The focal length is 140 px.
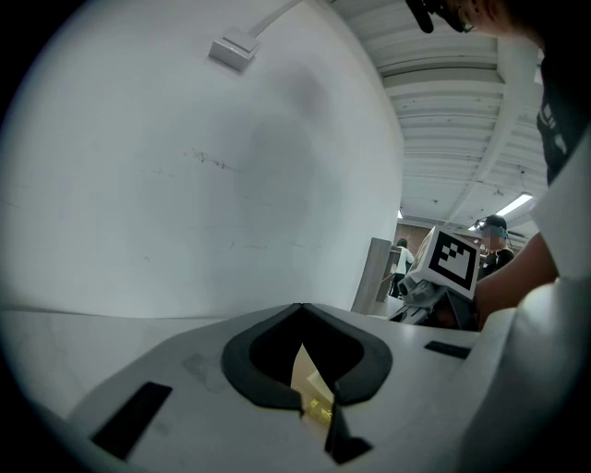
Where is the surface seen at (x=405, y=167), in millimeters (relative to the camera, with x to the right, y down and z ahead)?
(2108, -1341, 2157)

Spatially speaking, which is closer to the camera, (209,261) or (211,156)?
(211,156)

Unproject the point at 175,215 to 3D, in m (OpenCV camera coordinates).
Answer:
(-0.207, -0.035, 0.191)

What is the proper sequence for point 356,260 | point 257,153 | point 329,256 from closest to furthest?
point 257,153
point 329,256
point 356,260

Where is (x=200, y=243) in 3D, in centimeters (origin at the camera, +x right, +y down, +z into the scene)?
(-18.0, 1.3, 22.9)

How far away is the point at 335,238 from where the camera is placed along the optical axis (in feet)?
1.79

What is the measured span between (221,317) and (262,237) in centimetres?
21.3

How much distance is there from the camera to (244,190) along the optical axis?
269 millimetres

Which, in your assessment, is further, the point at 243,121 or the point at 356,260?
the point at 356,260

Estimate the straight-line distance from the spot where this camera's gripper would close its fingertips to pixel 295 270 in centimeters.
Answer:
31.4

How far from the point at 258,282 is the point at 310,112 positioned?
1.659ft

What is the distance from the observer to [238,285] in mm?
297

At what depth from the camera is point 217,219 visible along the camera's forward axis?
244mm

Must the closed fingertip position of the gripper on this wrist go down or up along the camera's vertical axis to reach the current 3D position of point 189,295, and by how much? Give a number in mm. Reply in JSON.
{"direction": "down", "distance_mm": 63}

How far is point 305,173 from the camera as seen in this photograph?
371 mm

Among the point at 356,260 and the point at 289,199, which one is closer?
the point at 289,199

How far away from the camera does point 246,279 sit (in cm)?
30.8

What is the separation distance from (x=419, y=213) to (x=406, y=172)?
2883 millimetres

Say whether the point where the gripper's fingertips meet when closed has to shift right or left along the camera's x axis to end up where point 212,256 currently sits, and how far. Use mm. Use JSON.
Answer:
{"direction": "left", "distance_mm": 175}

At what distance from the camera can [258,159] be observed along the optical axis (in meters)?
0.27

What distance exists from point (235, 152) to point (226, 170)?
4.0cm

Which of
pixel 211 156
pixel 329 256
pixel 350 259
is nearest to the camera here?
pixel 211 156

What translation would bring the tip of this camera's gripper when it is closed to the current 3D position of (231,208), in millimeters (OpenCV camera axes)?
(-140, -109, 149)

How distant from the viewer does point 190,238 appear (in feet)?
0.71

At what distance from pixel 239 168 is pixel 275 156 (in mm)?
95

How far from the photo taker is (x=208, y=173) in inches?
8.42

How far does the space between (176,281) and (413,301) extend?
371mm
